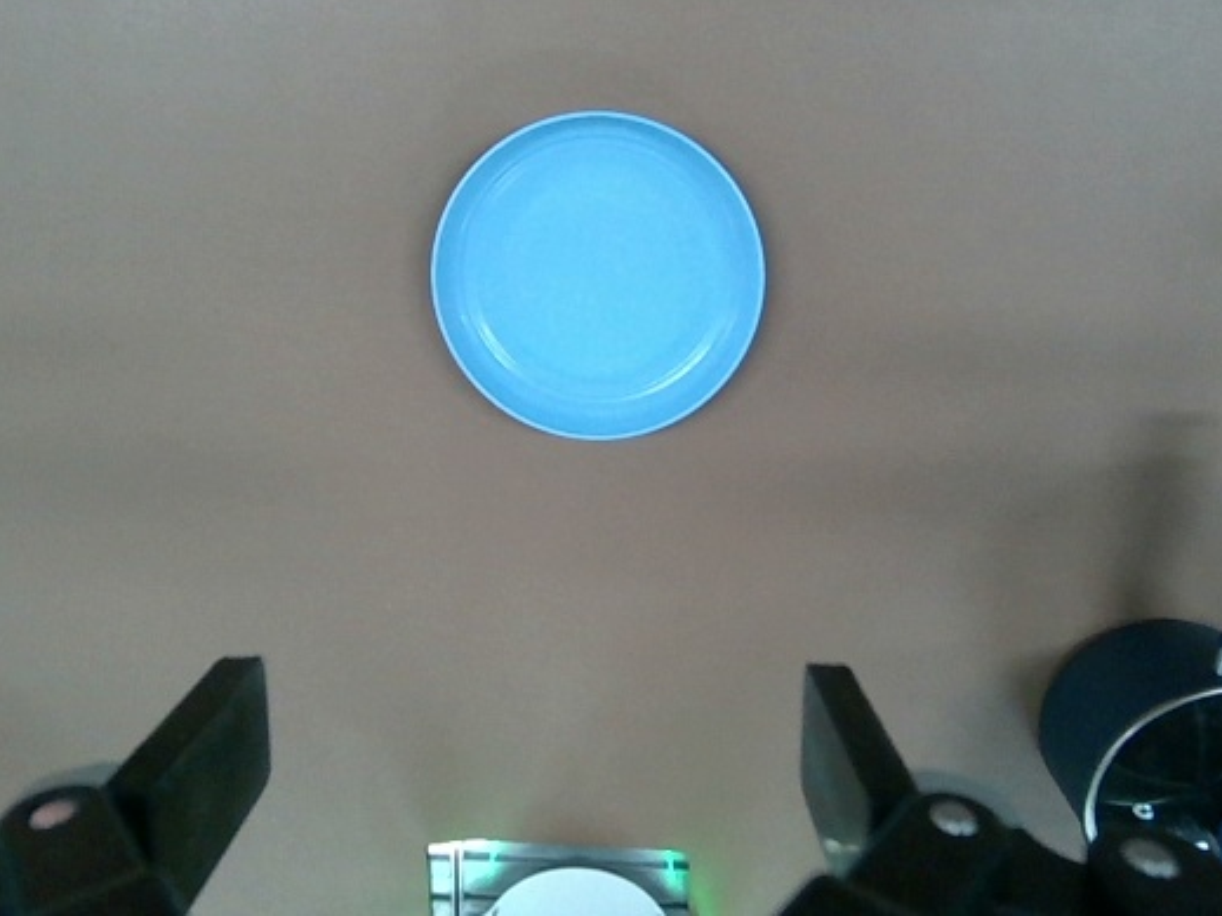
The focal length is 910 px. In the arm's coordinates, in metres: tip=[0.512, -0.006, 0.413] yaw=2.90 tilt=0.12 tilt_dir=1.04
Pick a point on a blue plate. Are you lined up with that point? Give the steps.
Blue plate: pixel (599, 274)
Going straight down, the gripper lands at: (603, 295)
Gap right in the picture ≈ -0.002 m
Gap up in the picture ≈ 0.013 m
Picture right, in the arm's axes = (cos(yaw), sin(yaw)) = (cos(2.90), sin(2.90)) = (-0.971, 0.239)
Picture up, in the arm's axes = (-sin(yaw), cos(yaw)) = (-0.239, -0.971)
Move = gap right × picture right + gap up × picture up = -0.002 × (-0.971, 0.239) + 0.013 × (-0.239, -0.971) = (-0.001, -0.013) m
Goal = tip + move = (0.512, -0.006) + (-0.001, -0.013) = (0.511, -0.019) m
Distance to move = √((-0.001)² + (-0.013)²) = 0.013 m
Lined up (within 0.02 m)? 0.013 < 0.02, so yes
